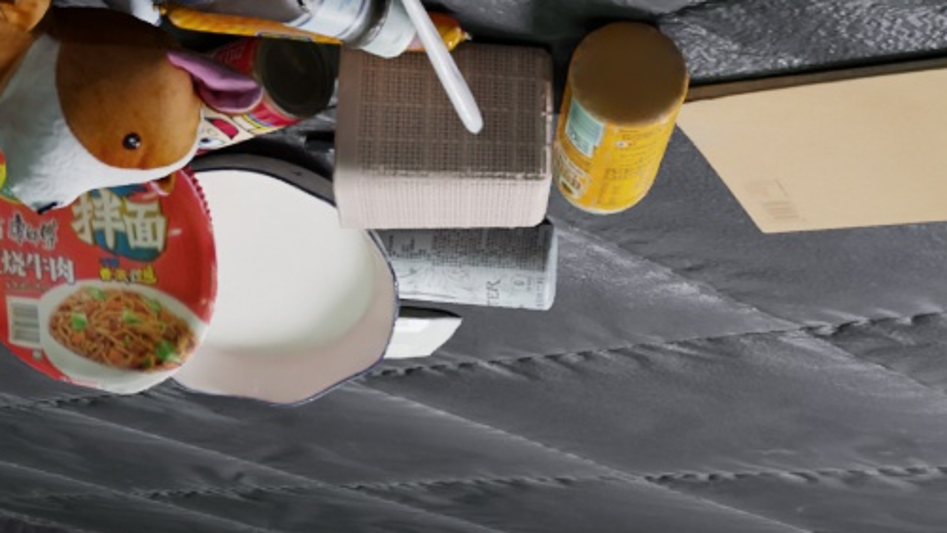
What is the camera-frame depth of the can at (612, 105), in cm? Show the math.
Edge pixels: (638, 21), (603, 214)
Physical size across the view ≈ 10.3 cm
Size in pixels = √((638 − 603)² + (214 − 21)²) = 196 px
Focal length ≈ 1730 px
Depth = focal length × physical size ÷ size in pixels = 1730 × 10.3 ÷ 196 = 90.9 cm
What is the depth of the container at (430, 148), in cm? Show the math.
Edge pixels: (335, 136), (553, 136)
Physical size across the view ≈ 11.7 cm
Size in pixels = 553 − 335 = 218 px
Depth = focal length × physical size ÷ size in pixels = 1730 × 11.7 ÷ 218 = 92.8 cm
